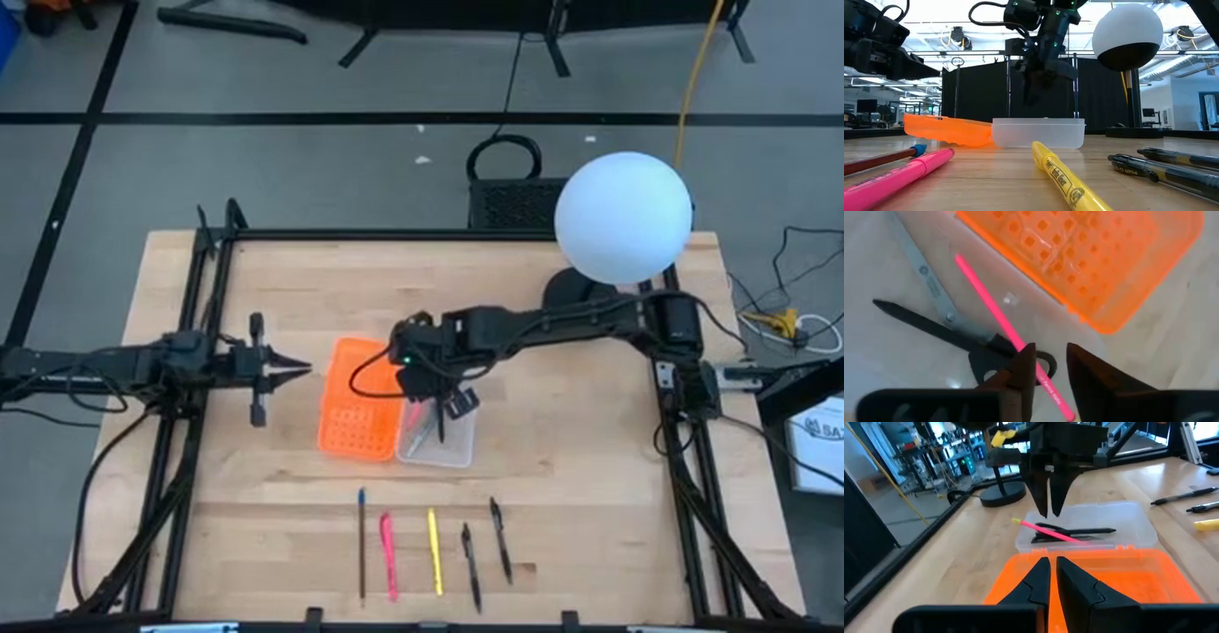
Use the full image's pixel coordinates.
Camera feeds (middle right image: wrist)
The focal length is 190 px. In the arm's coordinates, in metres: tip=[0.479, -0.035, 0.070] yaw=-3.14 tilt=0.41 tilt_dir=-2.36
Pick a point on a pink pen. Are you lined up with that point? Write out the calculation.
Pink pen: at (996, 311)
Spot straight below the gripper: (1022, 332)
Gap right in the image ≈ -0.024 m
Gap up in the image ≈ 0.020 m
Image right, in the arm's axes = (cos(yaw), sin(yaw)) = (cos(-3.14), sin(-3.14)) = (-1.000, -0.002)
Image up, in the arm's axes = (-sin(yaw), cos(yaw)) = (0.002, -1.000)
Move = gap right × image right + gap up × image up = -0.024 × (-1.000, -0.002) + 0.020 × (0.002, -1.000) = (0.024, -0.020) m
Goal = tip + move = (0.479, -0.035) + (0.024, -0.020) = (0.503, -0.055) m
Length of the move = √(0.024² + (-0.020)²) = 0.031 m
Lined up (within 0.02 m)? 0.031 ≥ 0.02, so no
